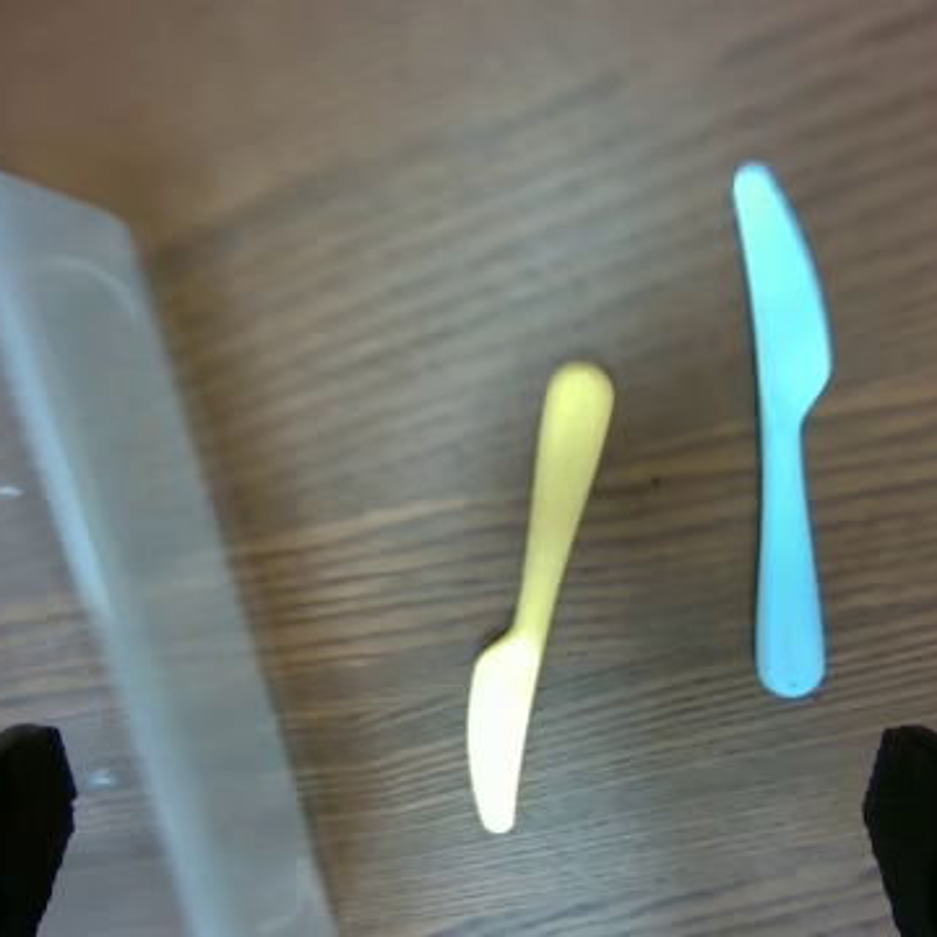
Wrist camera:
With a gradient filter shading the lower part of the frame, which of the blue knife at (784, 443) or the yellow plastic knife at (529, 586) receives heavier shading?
the yellow plastic knife
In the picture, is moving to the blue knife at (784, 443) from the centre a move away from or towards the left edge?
away from
